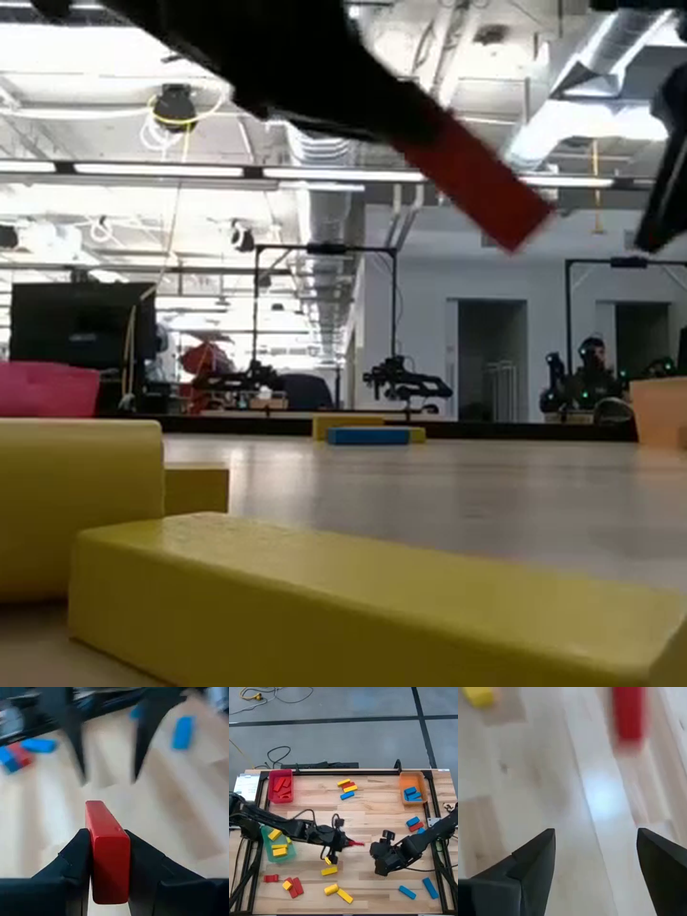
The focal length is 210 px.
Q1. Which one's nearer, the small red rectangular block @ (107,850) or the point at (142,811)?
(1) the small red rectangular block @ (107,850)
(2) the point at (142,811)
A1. (1) the small red rectangular block @ (107,850)

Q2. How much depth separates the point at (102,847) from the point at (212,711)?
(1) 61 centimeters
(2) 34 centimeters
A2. (2) 34 centimeters

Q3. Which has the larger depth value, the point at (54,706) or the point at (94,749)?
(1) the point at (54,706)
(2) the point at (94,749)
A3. (2) the point at (94,749)

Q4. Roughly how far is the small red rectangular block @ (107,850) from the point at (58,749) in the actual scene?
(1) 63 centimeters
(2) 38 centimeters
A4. (2) 38 centimeters

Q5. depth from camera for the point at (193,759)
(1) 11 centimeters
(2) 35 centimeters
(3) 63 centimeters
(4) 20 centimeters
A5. (2) 35 centimeters

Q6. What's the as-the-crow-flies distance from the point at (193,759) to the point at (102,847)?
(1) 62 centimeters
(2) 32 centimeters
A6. (2) 32 centimeters

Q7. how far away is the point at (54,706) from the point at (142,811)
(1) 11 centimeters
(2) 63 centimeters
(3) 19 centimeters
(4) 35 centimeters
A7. (3) 19 centimeters

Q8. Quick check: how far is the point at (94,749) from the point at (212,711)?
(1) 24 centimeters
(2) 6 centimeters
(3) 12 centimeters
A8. (1) 24 centimeters

